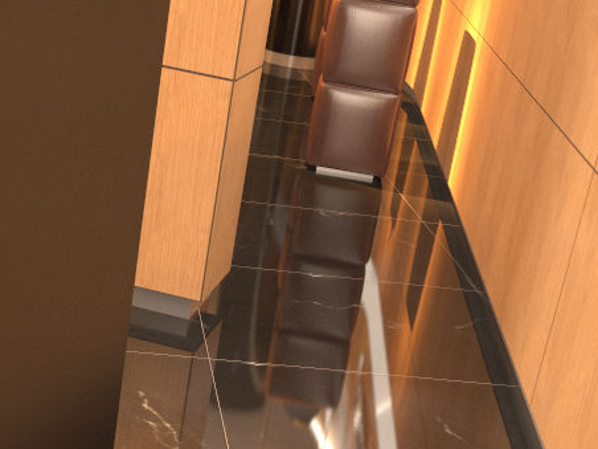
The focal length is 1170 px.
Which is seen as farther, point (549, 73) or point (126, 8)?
point (549, 73)

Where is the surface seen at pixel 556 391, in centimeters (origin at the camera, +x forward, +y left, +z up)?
(365, -80, -52)

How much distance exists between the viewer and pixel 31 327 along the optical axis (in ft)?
2.83

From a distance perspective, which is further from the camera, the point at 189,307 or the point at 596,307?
the point at 189,307

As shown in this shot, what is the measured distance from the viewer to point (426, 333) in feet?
15.5

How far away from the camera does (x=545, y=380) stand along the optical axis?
380cm

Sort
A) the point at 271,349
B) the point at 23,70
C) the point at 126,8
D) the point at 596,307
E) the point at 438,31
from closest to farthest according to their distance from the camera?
the point at 23,70 → the point at 126,8 → the point at 596,307 → the point at 271,349 → the point at 438,31

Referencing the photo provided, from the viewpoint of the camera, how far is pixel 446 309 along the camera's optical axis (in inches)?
198

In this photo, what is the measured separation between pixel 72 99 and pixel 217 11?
327 cm

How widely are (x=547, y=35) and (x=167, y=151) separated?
1634mm

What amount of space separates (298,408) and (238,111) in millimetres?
1107

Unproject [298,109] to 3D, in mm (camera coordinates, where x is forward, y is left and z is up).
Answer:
(8516, 7, 821)

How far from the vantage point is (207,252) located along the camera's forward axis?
429 centimetres

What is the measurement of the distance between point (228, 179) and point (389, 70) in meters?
2.58

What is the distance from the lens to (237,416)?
3733 millimetres

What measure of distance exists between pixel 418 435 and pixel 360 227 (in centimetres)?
225

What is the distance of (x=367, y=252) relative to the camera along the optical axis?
18.4 ft

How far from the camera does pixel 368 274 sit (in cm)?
529

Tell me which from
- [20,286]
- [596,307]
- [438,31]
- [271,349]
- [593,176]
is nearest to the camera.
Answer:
[20,286]

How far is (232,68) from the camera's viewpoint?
4096 millimetres

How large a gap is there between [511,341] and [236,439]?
1301 millimetres

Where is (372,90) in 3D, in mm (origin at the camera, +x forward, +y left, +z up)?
(6757, -415, 754)

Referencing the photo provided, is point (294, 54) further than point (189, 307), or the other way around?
point (294, 54)
